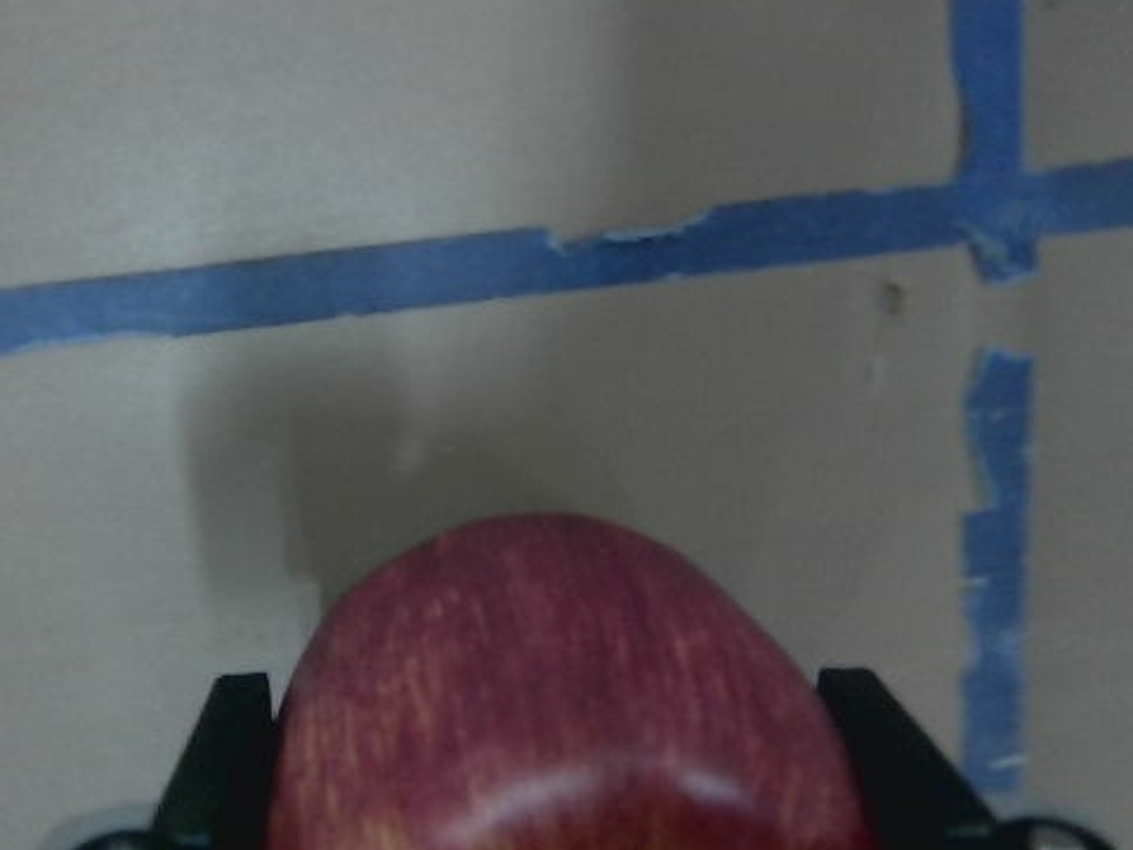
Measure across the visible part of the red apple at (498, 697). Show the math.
Actual span ≈ 6.6 cm
Edge pixels: (286, 697), (815, 697)
Span in the image = 815 − 286 = 529 px
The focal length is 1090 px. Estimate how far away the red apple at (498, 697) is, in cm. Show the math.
Depth = focal length × actual span ÷ span in the image = 1090 × 6.6 ÷ 529 = 13.6 cm
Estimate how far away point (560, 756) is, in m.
0.125
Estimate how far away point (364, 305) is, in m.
0.158
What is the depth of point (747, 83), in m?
0.150
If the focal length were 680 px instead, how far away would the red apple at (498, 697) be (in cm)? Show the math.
Depth = focal length × actual span ÷ span in the image = 680 × 6.6 ÷ 529 = 8.5 cm
